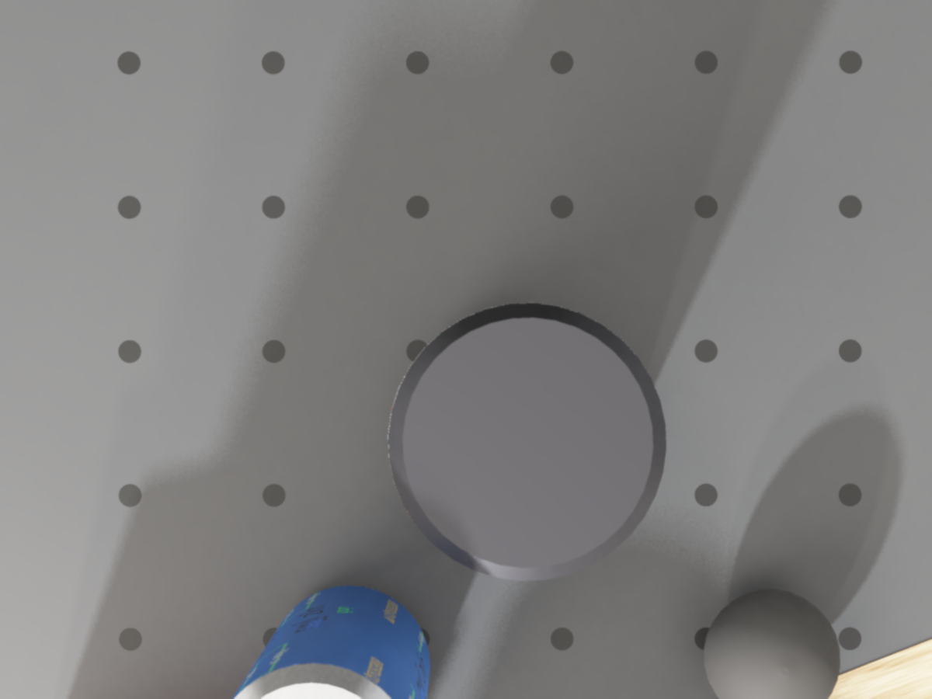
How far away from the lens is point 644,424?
1.375ft

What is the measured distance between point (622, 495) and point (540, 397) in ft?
0.110

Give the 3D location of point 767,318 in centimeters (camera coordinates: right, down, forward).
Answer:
(10.0, -1.0, 52.9)

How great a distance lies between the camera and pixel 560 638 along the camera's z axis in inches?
20.85

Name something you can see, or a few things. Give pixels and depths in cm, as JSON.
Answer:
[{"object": "ball", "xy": [771, 648], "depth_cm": 48.7}]

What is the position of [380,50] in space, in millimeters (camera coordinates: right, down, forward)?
(-28, -99, 528)

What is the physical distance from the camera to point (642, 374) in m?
0.421

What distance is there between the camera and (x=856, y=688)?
20.83 inches

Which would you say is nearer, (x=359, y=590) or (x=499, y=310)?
(x=499, y=310)

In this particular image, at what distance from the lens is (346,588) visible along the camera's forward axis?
1.702 ft

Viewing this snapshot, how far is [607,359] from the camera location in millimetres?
419

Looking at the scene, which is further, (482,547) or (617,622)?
(617,622)

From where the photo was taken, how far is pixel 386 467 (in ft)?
1.736

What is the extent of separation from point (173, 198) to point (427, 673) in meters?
0.176

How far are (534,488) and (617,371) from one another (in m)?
0.038

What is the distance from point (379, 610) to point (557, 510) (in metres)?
0.098

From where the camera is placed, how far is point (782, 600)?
1.636ft

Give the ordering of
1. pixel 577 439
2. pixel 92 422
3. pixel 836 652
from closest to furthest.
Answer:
pixel 577 439 < pixel 836 652 < pixel 92 422
